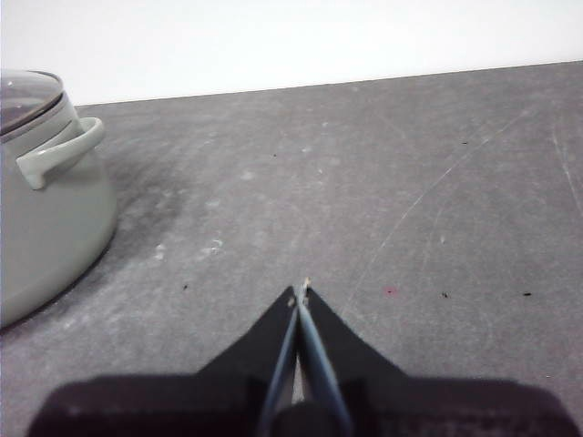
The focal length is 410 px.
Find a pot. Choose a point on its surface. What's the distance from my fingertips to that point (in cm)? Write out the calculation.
Where the fingertips would meet: at (298, 296), depth ≈ 13.4 cm
Pot: at (57, 190), depth ≈ 29.7 cm
Ahead = object depth − fingertip depth = 29.7 − 13.4 = 16.3 cm
Right of the fingertips ≈ -17.3 cm
Down from the fingertips ≈ -4.5 cm
Distance = √(ahead² + right² + down²) = √(16.3² + (-17.3)² + (-4.5)²) = 24.2 cm
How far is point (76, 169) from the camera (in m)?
0.315
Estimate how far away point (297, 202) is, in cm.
41.1
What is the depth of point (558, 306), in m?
0.264
